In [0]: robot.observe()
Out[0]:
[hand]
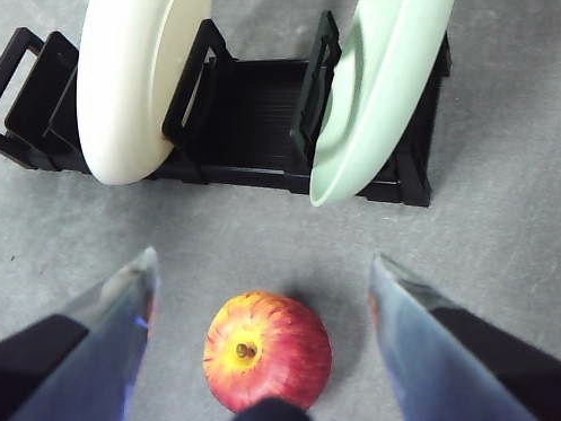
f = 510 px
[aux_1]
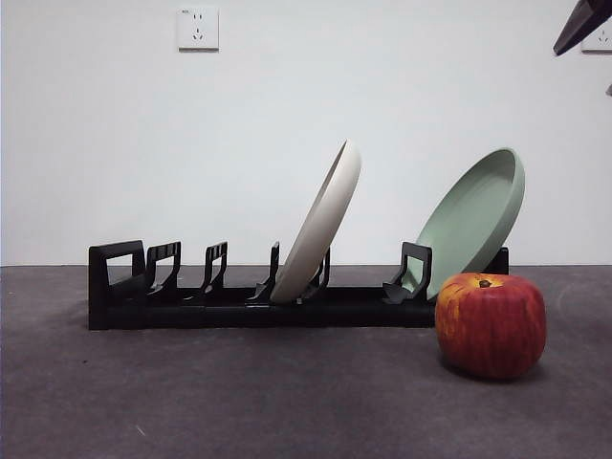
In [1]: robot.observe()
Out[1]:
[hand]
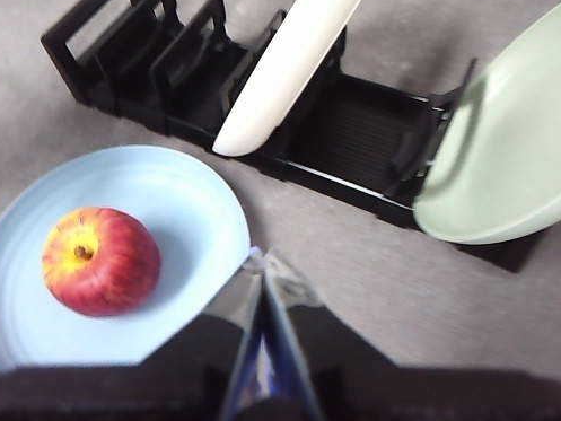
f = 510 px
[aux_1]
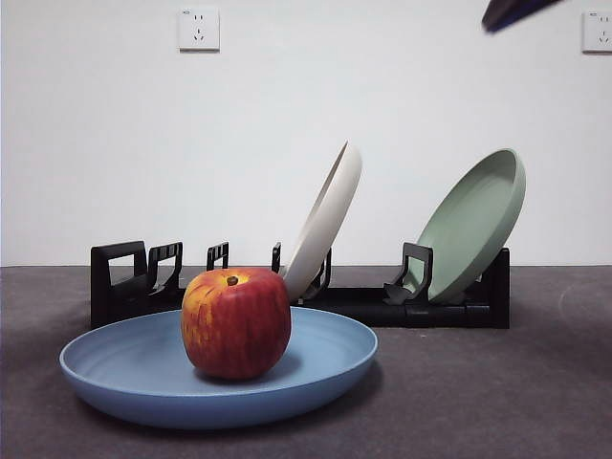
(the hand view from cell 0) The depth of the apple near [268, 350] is 0.271 m.
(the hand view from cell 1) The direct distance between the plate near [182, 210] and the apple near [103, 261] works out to 0.100 m.
